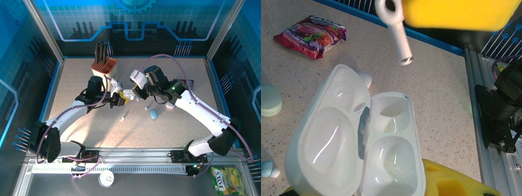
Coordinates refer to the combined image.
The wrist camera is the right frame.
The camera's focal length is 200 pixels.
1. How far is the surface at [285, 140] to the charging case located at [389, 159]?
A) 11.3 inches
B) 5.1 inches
A)
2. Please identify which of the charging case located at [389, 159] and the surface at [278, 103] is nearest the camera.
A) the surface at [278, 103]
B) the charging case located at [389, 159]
B)
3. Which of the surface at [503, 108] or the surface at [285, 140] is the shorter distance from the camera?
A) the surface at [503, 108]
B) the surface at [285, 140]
B)
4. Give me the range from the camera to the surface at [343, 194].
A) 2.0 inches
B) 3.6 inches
A)
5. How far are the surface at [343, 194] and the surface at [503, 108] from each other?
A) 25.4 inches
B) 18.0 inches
B)
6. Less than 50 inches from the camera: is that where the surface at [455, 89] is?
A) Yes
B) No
A)
